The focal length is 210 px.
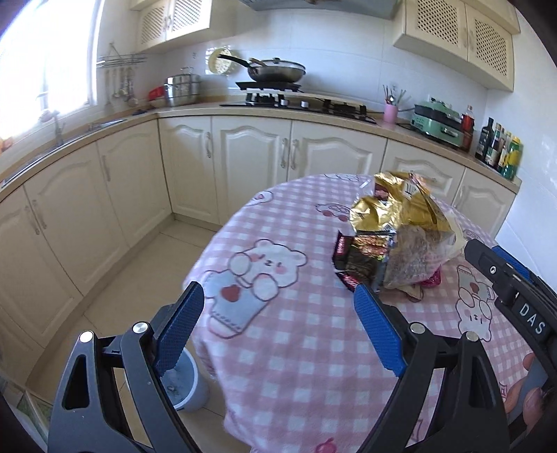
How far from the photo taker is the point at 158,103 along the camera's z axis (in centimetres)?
130.3

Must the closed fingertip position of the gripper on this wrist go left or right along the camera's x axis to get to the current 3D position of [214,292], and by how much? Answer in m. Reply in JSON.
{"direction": "left", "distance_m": 0.062}

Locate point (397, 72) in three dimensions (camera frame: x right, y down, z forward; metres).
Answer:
(0.735, -0.954, 0.917)

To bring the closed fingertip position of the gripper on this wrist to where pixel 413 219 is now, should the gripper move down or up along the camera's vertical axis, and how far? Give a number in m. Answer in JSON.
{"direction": "up", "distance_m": 0.042}

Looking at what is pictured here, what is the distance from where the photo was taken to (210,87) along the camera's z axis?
4.410ft

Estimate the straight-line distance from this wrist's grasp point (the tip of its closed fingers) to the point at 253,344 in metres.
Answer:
0.070

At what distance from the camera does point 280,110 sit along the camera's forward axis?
2.653 feet

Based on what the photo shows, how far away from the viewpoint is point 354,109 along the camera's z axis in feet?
3.162

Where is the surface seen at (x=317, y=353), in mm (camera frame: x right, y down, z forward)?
(32, 104, 153)

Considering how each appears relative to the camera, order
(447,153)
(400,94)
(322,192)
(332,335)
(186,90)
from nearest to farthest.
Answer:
(332,335) → (322,192) → (447,153) → (400,94) → (186,90)

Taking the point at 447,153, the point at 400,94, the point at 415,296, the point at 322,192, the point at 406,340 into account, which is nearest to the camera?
the point at 406,340

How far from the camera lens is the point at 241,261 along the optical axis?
23.5cm

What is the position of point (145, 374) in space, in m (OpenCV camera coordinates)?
(-0.040, 0.045, 0.044)

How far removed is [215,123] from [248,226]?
33.78 inches

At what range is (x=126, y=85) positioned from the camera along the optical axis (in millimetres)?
1067

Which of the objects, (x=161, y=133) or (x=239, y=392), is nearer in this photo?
(x=239, y=392)

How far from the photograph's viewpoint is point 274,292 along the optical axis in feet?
0.669

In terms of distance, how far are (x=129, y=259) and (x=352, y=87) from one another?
5.676 feet

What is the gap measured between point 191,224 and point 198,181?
0.374m

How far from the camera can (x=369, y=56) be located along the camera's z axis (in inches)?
36.50

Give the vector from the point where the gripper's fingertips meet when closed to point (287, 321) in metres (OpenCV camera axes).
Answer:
(0.008, 0.049, 0.047)

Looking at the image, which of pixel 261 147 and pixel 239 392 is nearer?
pixel 239 392

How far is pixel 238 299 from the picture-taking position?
193 mm

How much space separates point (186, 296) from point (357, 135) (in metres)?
0.869

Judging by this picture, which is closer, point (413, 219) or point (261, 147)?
point (413, 219)

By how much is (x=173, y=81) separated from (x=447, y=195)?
5.782 ft

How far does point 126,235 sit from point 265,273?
117.6 cm
